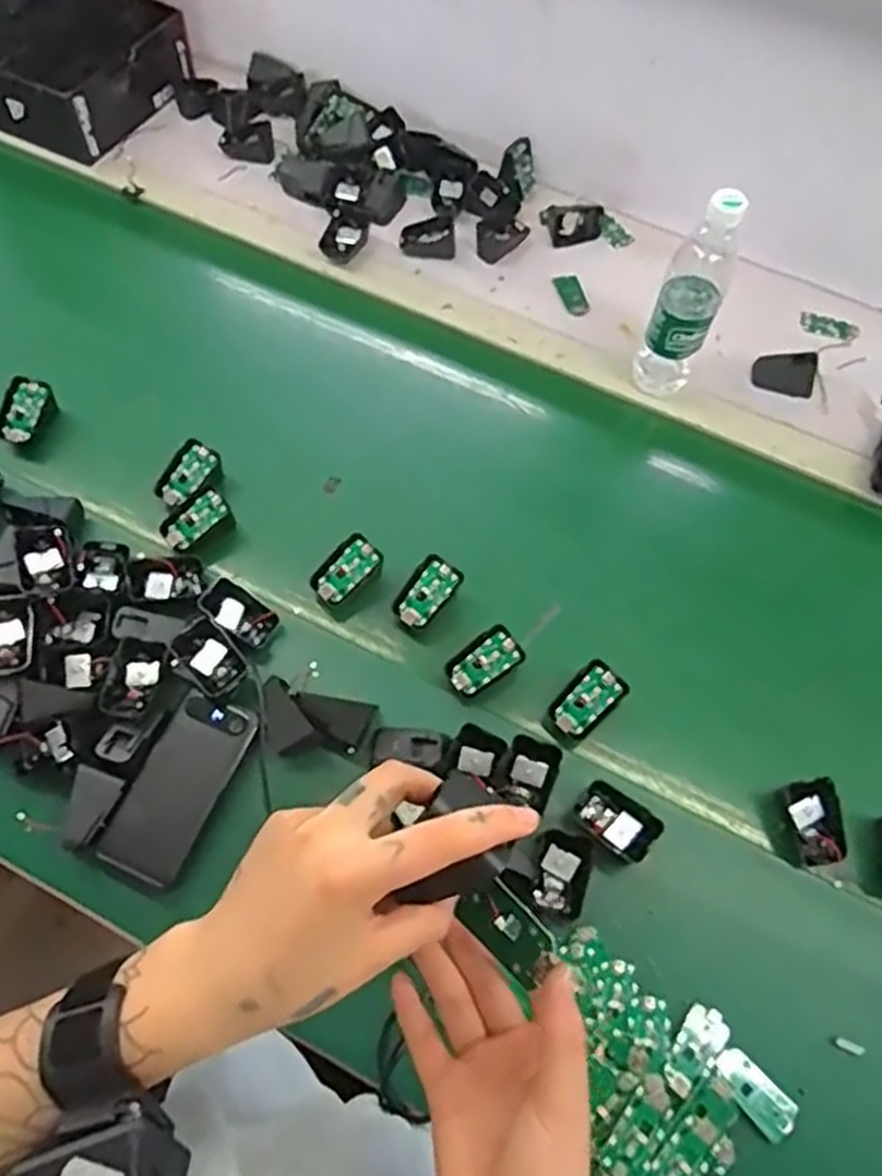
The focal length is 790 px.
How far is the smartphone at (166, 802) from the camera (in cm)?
65.5
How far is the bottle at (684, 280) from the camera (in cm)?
81.2
